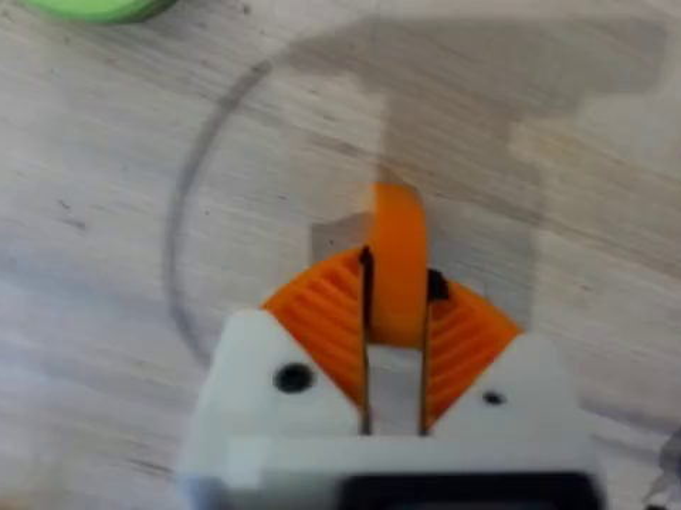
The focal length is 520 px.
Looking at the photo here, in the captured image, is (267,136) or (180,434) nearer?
(267,136)

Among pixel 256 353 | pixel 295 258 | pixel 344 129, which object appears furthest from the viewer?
pixel 295 258

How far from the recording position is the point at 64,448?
296 mm

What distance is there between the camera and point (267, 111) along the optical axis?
0.23 meters

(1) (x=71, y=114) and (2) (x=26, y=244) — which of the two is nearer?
(1) (x=71, y=114)

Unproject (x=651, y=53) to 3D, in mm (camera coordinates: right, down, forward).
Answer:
(140, -91, 221)

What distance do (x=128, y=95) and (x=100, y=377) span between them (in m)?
0.14

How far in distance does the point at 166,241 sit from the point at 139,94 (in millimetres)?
68

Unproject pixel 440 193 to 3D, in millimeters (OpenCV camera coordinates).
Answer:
(48, -30, 245)

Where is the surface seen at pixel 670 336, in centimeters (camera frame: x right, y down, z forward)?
(17.8, 4.4, 26.6)

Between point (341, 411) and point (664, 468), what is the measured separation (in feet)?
0.89

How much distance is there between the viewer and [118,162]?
0.802 ft

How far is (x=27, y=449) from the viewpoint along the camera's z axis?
0.30 metres

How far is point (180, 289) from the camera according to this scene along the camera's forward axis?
10.40 inches

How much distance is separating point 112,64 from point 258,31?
0.211 feet

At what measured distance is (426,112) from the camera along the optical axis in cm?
23.3

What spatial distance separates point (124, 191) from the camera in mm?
249

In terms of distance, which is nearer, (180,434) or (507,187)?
(507,187)

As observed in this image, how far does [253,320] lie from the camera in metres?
0.17

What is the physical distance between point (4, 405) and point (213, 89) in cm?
20.0

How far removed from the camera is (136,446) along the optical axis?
0.29m

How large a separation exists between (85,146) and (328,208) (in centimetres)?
11.1

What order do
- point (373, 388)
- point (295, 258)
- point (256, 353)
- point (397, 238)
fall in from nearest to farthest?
1. point (256, 353)
2. point (397, 238)
3. point (295, 258)
4. point (373, 388)
